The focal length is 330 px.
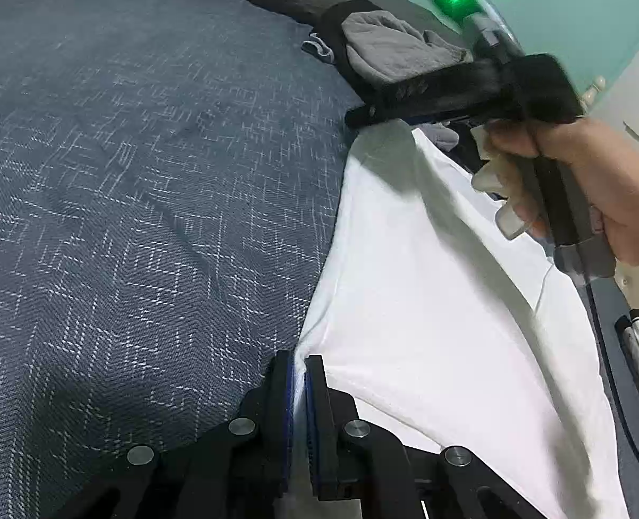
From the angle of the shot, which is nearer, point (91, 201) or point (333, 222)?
point (91, 201)

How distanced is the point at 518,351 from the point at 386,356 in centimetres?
14.4

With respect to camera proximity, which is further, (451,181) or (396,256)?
(451,181)

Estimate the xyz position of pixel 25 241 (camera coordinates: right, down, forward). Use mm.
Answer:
(-107, -8, 85)

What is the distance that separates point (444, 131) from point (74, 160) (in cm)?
38.2

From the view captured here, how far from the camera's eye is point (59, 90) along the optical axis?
0.457 ft

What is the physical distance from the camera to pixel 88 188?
113mm

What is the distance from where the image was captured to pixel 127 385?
81mm

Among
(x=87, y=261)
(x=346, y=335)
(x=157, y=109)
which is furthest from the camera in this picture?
(x=157, y=109)

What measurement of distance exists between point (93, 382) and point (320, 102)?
29.4cm

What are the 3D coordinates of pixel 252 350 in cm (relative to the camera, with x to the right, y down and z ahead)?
(-2.3, 3.2, 11.1)

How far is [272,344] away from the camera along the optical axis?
4.60 inches

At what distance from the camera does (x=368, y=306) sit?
0.150m

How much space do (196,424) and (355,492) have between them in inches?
2.03

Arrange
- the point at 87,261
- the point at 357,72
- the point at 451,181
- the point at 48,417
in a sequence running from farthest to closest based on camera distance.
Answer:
the point at 357,72
the point at 451,181
the point at 87,261
the point at 48,417

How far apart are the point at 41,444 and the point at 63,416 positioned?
0.012 m

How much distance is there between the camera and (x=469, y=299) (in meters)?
0.205

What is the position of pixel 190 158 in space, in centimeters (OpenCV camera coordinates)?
(-6.7, -5.3, 15.7)

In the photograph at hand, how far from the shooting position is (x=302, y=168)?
0.662ft

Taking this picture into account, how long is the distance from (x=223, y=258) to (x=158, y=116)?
4.31 inches

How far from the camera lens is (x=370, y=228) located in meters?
0.191

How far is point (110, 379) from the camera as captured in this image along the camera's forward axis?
0.259 ft

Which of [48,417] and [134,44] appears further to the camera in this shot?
[134,44]
